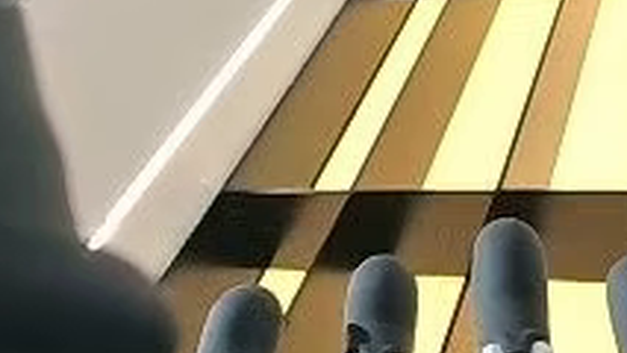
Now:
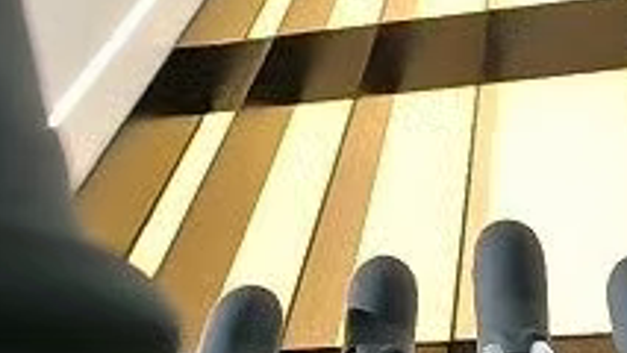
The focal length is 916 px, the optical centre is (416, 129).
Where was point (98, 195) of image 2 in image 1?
[324, 67]
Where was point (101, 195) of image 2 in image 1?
[327, 67]
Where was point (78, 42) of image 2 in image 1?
out of view
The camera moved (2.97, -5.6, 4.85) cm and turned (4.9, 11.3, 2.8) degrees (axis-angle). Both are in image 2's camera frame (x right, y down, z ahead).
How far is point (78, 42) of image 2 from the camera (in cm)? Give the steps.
Same point in image 1: out of view, so can't triangulate
Depth ≈ 111.1 cm
